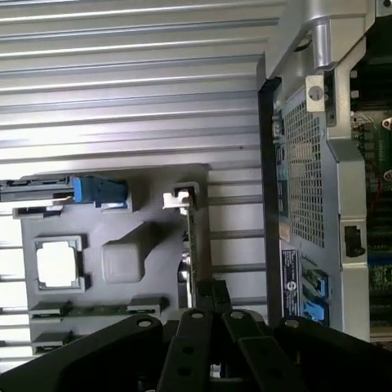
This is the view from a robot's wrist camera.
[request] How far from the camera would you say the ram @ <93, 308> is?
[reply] 36.3cm
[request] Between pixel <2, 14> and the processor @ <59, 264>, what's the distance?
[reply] 30.0cm
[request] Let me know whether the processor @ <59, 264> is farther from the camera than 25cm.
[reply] yes
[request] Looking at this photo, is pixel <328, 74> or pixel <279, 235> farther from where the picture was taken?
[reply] pixel <279, 235>
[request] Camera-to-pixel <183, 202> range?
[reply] 24.8cm
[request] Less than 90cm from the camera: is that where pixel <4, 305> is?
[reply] yes
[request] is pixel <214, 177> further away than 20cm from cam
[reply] yes
